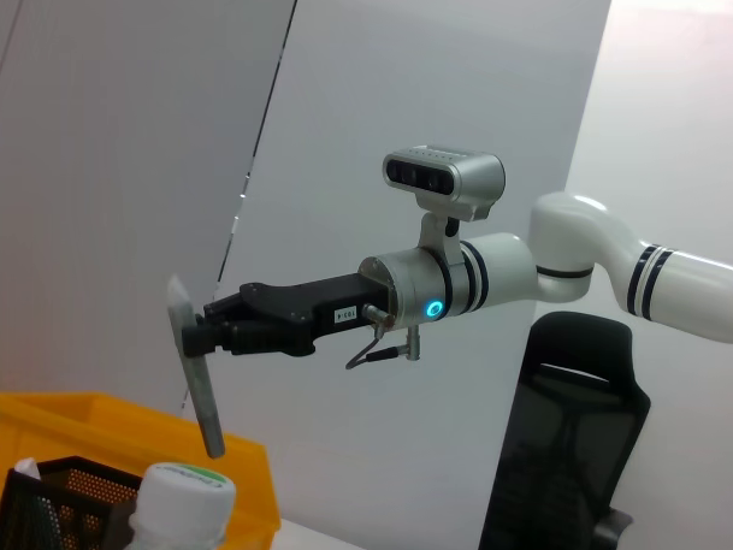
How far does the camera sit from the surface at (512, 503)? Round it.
Its depth is about 229 centimetres.
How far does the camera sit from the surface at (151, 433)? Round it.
Its depth is about 67 centimetres.
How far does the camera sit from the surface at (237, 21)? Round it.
Its depth is about 86 centimetres.
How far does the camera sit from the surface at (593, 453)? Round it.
Its depth is about 227 centimetres.
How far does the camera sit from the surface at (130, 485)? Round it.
Its depth is about 49 centimetres.
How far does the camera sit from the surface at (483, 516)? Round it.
Its depth is about 88 centimetres.
